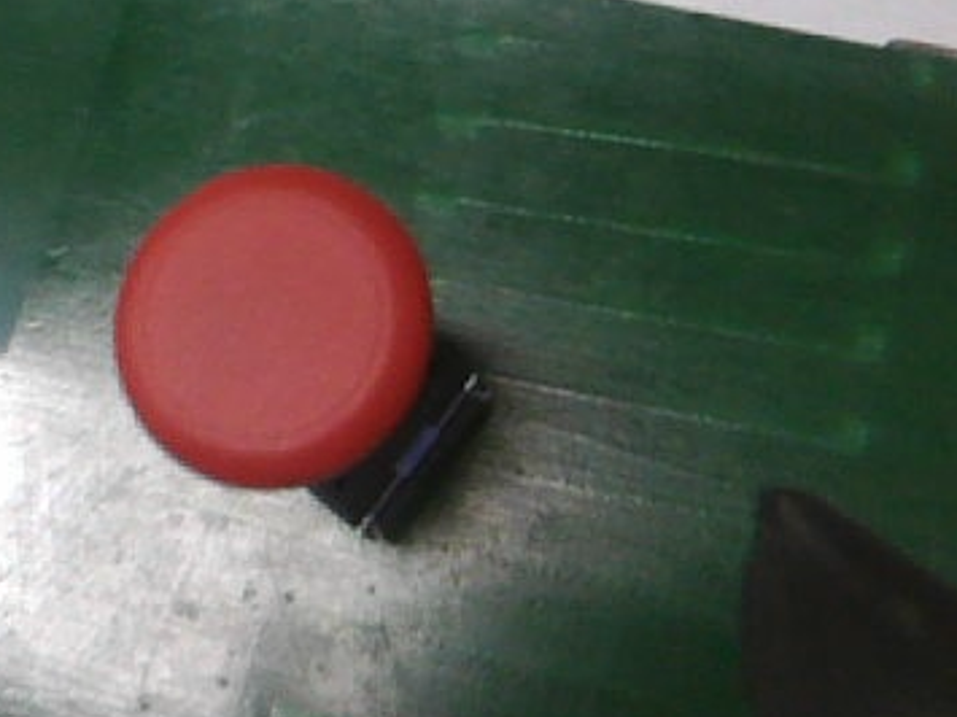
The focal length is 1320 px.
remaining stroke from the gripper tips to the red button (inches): 1.5
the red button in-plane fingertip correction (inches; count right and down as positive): [-0.2, -0.5]
